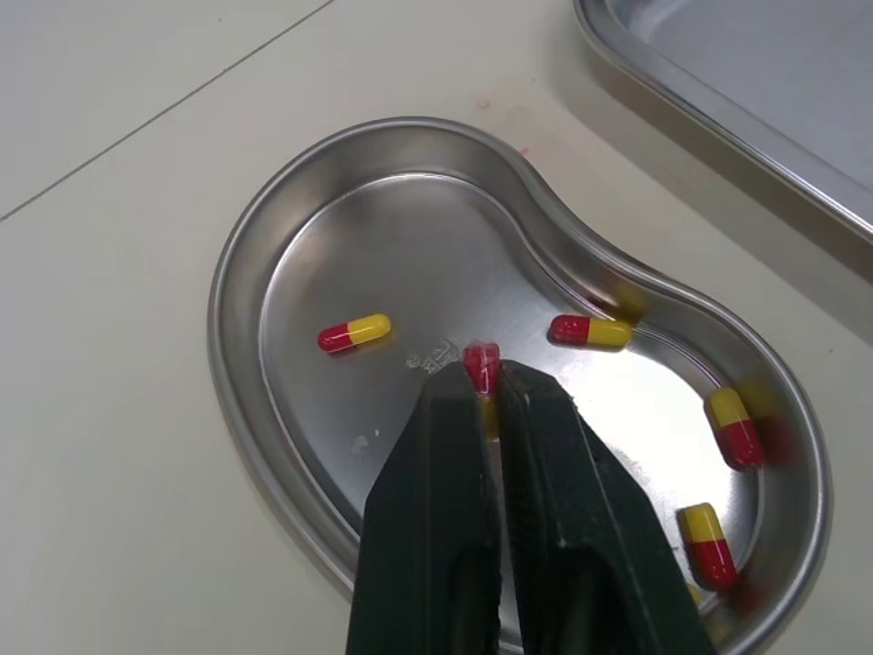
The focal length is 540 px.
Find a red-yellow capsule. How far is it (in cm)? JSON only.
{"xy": [347, 335], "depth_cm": 16.3}
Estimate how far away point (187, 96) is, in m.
0.237
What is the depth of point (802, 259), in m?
0.159
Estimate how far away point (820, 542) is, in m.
0.115
